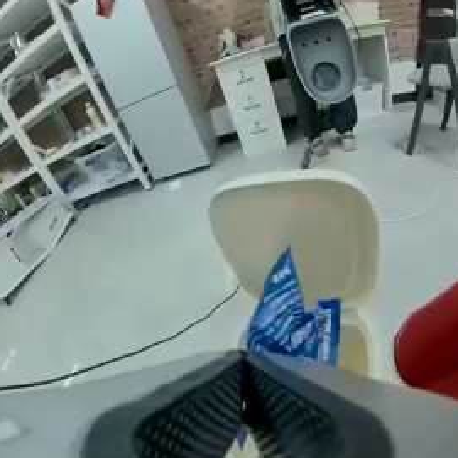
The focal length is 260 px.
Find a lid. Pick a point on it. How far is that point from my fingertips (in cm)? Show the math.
Where the fingertips would meet: at (229, 345), depth: about 10.7 cm
Lid: at (321, 215), depth: about 24.2 cm
Forward = object depth - fingertip depth = 24.2 - 10.7 = 13.5 cm
Right of the fingertips: about 8.1 cm
Down from the fingertips: about -6.2 cm
Distance = sqrt(forward^2 + right^2 + down^2) = sqrt(13.5^2 + 8.1^2 + (-6.2)^2) = 16.9 cm
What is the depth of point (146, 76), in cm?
155.7
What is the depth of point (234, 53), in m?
1.783
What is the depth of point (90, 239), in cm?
173.0
